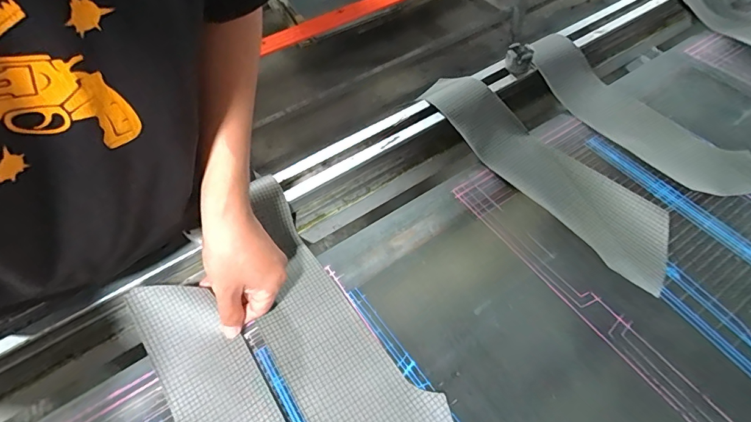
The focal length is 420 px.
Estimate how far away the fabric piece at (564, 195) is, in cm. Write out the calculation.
Endpoints: (426, 92), (667, 260)
Real span ≈ 39.2 cm
Apparent span = √((667 - 426)² + (260 - 92)²) = 294 px
Depth = focal length · real span / apparent span = 420 · 39.2 / 294 = 56.0 cm
